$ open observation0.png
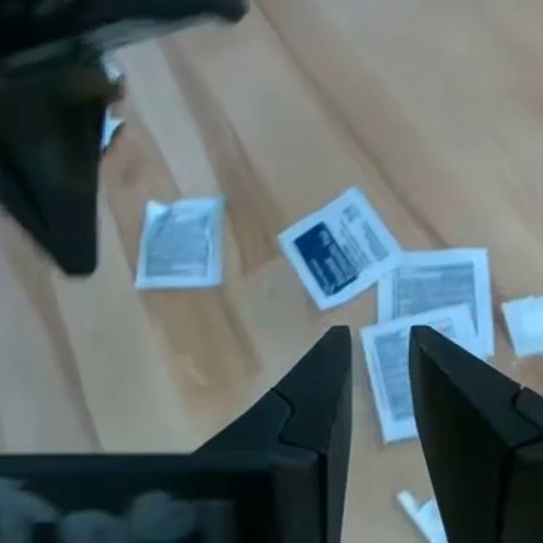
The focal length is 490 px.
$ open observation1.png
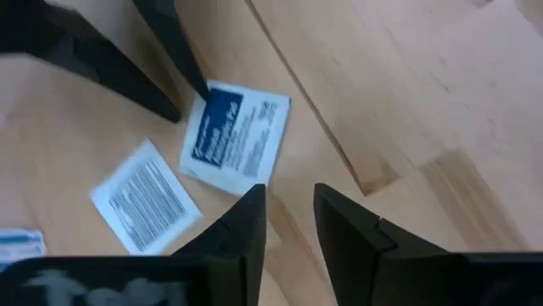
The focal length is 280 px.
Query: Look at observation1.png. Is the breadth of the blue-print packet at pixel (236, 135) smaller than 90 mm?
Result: yes
